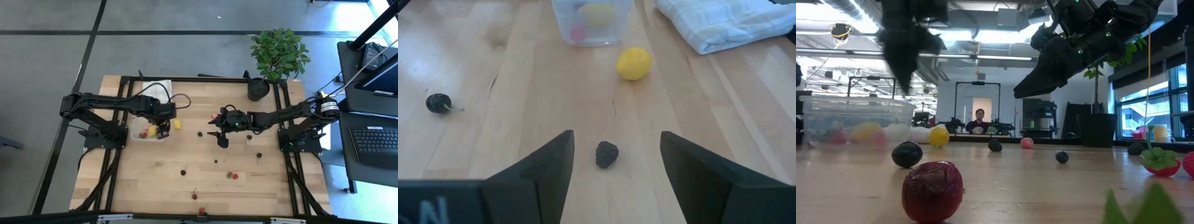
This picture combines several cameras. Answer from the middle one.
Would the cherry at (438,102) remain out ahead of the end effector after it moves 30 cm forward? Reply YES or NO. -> NO
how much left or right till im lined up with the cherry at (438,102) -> left 20.1 cm
